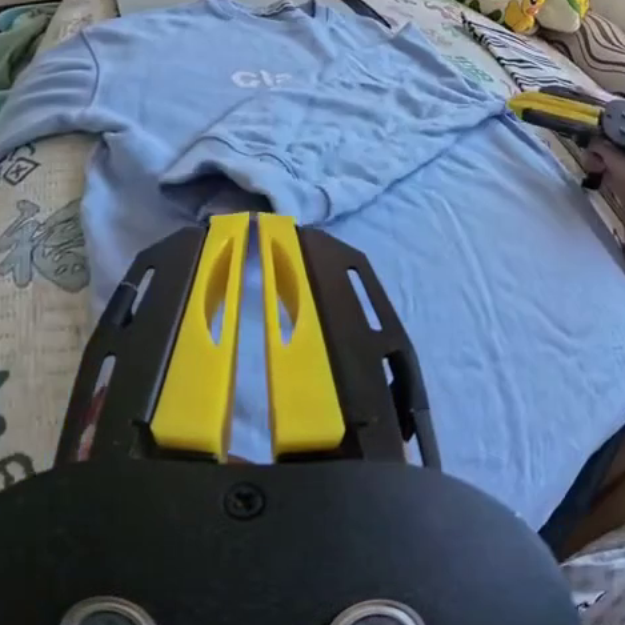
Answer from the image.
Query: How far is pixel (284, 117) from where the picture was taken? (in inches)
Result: 12.7 inches
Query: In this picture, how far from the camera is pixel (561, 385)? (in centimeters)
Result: 28.2 centimeters
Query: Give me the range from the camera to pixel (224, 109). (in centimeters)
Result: 31.4 centimeters
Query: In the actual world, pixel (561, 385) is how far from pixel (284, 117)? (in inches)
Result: 13.6 inches
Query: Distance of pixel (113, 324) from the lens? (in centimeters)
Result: 8.0 centimeters
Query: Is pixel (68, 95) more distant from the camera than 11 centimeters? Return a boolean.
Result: True
